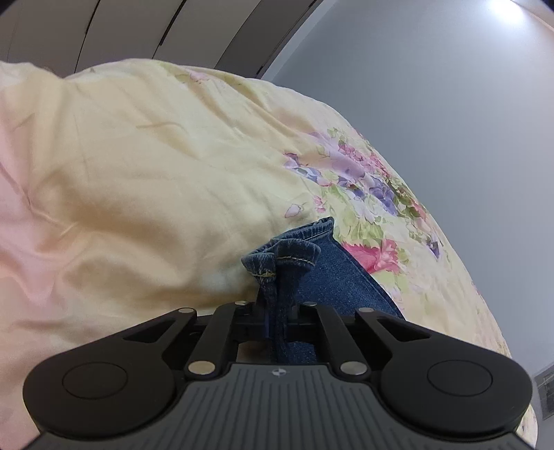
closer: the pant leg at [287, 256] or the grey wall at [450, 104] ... The pant leg
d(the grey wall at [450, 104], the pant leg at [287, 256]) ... 2.090 meters
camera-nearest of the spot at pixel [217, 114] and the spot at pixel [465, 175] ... The spot at pixel [217, 114]
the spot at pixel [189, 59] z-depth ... 1.162 meters
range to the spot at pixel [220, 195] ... 0.191 meters
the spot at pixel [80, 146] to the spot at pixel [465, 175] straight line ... 2.053 meters
